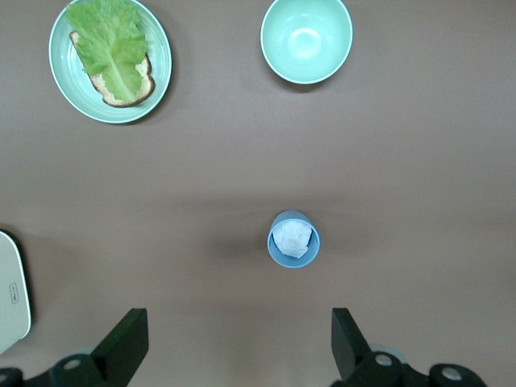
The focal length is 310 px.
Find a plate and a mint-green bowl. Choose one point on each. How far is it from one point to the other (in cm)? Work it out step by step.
Plate: pixel (72, 81), depth: about 52.3 cm
Mint-green bowl: pixel (307, 34), depth: about 49.9 cm
Offset in the image plane: about 39.8 cm
Depth offset = 52.3 - 49.9 = 2.4 cm
Distance = sqrt(offset in the image plane^2 + depth offset^2) = sqrt(39.8^2 + 2.4^2) = 39.9 cm
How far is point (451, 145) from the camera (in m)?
0.54
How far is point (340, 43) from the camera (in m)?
0.48
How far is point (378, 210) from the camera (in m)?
0.56
